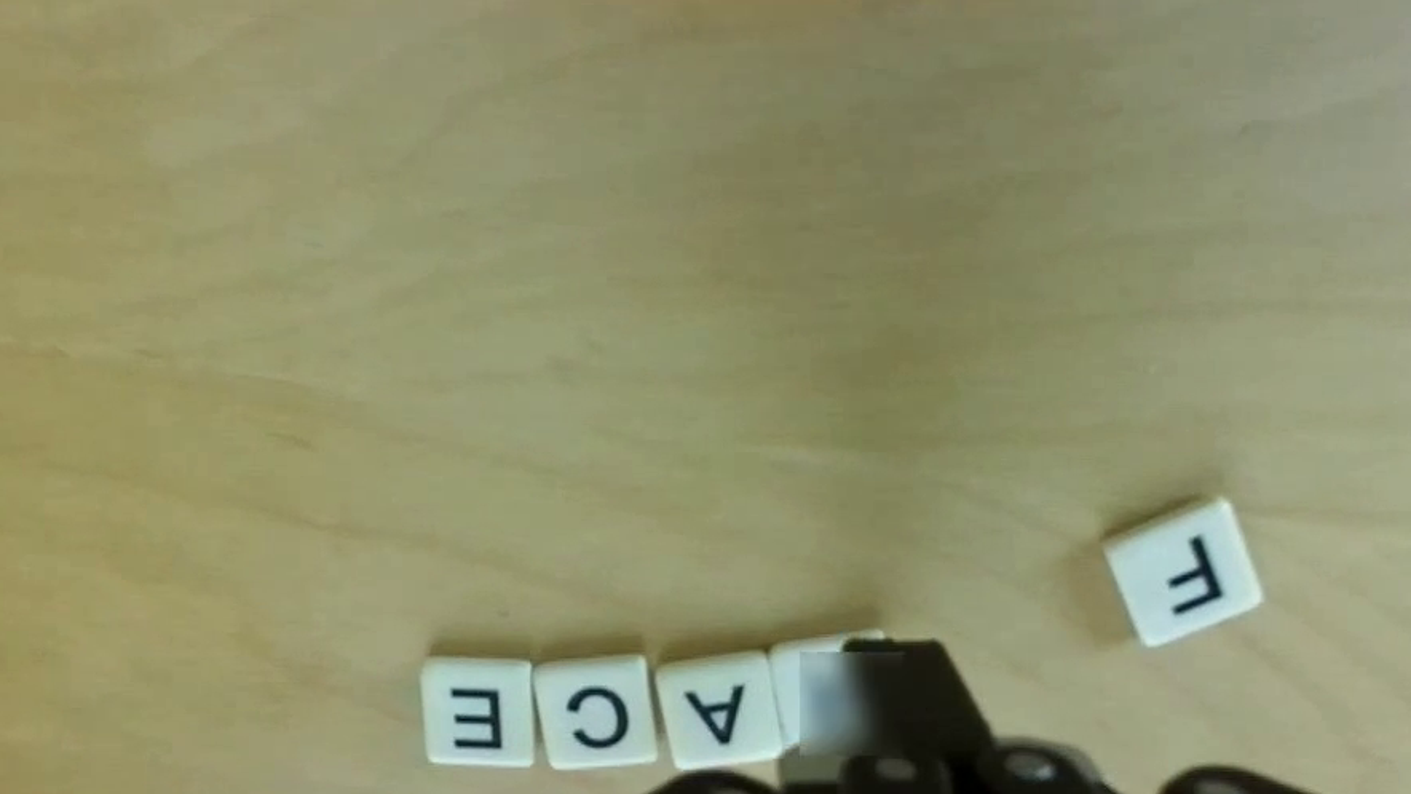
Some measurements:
1. the tile at (1183, 569) how wide
a) 2 cm
b) 3 cm
a) 2 cm
